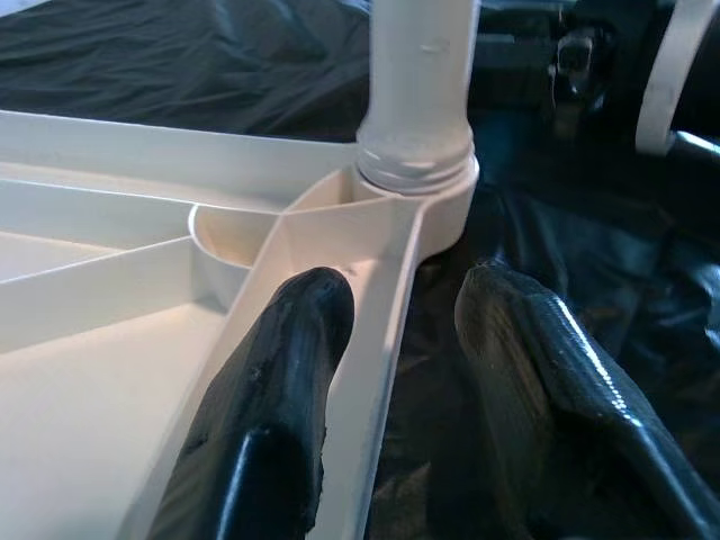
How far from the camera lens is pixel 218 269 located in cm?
18.7

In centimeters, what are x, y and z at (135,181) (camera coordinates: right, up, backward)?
(-12.5, 4.8, -25.5)

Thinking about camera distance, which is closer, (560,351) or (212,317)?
(560,351)

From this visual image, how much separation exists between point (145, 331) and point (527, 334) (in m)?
0.161

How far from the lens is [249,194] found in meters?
0.244

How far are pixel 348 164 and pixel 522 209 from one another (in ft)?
0.316

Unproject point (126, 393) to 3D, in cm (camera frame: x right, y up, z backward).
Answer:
(-8.4, -4.4, -16.4)

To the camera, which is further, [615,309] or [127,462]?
[615,309]

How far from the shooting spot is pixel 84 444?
15.0 centimetres

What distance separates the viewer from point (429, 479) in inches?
5.73

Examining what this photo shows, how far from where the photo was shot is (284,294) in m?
0.085

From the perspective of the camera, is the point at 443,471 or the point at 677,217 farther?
the point at 677,217

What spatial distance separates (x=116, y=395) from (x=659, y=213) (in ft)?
0.855

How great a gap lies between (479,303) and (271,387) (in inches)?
1.70

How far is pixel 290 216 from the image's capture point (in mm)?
195

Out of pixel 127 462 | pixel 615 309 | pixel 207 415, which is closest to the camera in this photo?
pixel 207 415

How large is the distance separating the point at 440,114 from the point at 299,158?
7.7 cm

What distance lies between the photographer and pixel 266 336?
0.230ft

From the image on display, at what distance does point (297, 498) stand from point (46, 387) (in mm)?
150

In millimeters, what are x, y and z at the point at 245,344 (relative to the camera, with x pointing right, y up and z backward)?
(-18, -12, -70)

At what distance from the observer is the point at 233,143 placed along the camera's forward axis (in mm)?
235

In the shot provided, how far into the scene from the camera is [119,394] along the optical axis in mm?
164

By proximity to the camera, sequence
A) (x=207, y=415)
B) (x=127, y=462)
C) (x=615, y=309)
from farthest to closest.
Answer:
(x=615, y=309) > (x=127, y=462) > (x=207, y=415)
